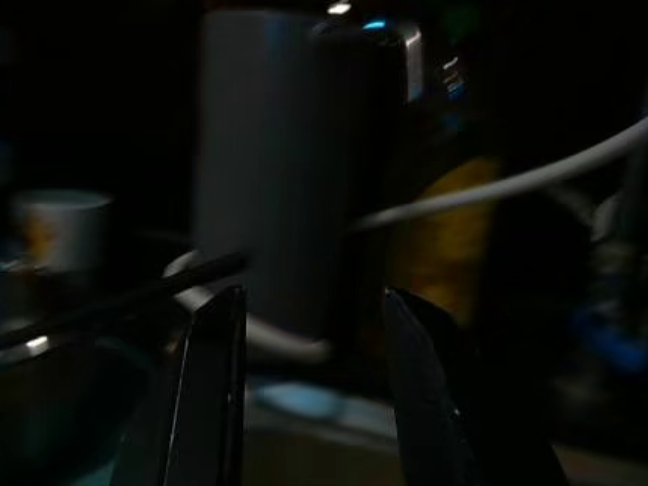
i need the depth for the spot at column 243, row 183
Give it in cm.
I'd estimate 40.2 centimetres.
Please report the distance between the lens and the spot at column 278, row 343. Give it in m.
That's 0.406 metres.
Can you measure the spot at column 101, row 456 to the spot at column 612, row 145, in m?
Approximately 0.285 metres.
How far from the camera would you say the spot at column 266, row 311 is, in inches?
16.4 inches, roughly.
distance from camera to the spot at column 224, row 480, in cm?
The spot at column 224, row 480 sits about 7.0 centimetres away.
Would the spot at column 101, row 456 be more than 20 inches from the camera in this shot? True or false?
false
